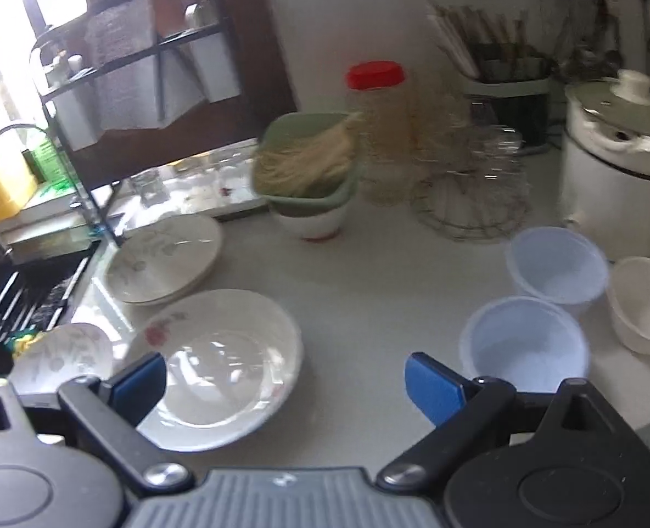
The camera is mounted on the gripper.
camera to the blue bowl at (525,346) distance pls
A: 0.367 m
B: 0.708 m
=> A
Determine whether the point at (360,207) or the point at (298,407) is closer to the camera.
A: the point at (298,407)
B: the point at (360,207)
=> A
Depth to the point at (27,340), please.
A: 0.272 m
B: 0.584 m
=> B
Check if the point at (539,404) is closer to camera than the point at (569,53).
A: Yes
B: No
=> A
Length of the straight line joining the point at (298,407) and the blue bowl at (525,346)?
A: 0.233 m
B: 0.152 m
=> A
